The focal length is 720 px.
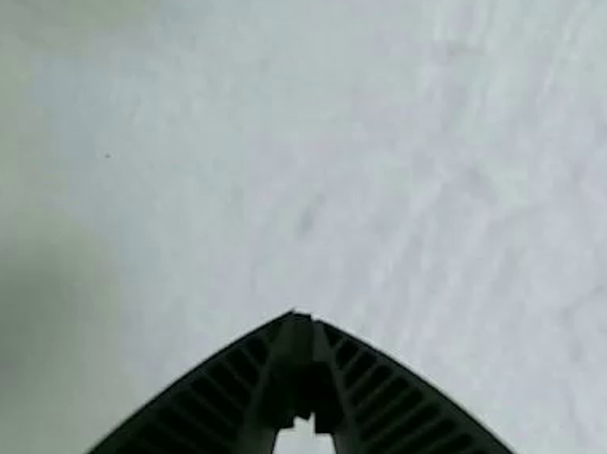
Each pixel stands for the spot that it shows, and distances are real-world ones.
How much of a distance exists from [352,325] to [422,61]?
0.240ft

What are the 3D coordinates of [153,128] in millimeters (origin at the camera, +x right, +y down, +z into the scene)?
(-37, -24, 180)

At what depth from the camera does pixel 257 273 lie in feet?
0.633

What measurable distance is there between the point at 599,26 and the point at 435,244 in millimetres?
65

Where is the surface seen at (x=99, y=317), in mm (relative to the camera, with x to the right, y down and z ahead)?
(-56, 25, 201)

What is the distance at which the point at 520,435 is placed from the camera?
205 millimetres

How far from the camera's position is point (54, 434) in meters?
0.217

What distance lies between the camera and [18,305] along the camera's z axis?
202mm

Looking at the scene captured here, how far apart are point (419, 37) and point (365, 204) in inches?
1.70

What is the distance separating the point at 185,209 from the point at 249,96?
3.4cm

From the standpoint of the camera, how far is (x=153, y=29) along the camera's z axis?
0.563 ft

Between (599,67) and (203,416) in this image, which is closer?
(203,416)

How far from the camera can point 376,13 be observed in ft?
0.544

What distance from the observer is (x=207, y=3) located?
168mm

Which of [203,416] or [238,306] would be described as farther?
[238,306]

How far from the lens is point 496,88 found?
0.557ft

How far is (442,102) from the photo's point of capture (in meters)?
0.172

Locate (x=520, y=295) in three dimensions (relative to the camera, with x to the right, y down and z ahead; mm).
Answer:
(58, 18, 189)

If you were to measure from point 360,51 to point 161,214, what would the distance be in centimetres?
6.6

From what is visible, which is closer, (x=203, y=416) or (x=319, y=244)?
(x=203, y=416)
